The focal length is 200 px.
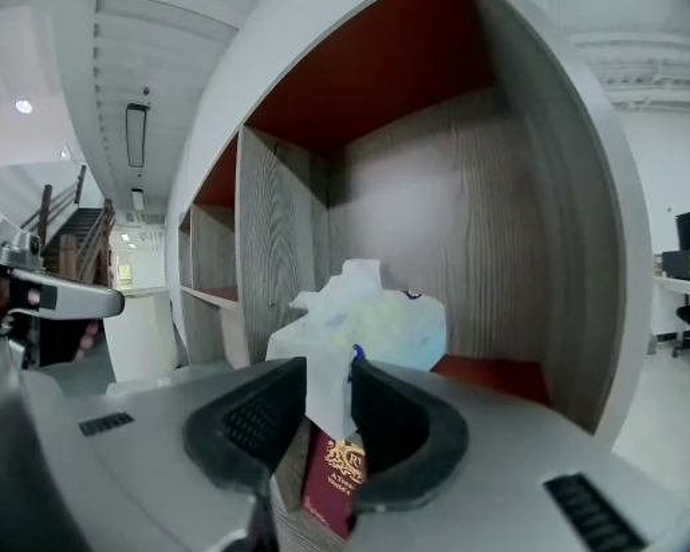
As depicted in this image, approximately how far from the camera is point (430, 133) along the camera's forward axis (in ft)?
0.579

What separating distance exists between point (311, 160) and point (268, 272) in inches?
6.70

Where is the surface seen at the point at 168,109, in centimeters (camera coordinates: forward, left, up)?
(126.9, 185.3, 175.0)

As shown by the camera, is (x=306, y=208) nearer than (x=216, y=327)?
Yes

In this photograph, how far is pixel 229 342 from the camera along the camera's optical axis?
61.2 centimetres

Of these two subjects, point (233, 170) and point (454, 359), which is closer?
point (454, 359)

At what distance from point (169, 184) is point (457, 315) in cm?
457.1

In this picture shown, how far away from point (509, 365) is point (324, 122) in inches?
12.24

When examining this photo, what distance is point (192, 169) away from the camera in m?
1.113

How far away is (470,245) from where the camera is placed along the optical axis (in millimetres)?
168

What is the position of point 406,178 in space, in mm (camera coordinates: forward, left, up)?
(201, -68, 104)

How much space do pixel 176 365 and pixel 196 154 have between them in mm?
1513

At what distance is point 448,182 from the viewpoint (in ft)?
0.573

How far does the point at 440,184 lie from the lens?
0.180 meters

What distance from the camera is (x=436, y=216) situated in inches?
7.35

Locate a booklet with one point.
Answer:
(335, 478)

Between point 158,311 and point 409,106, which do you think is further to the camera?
point 158,311

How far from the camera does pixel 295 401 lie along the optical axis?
9.7cm
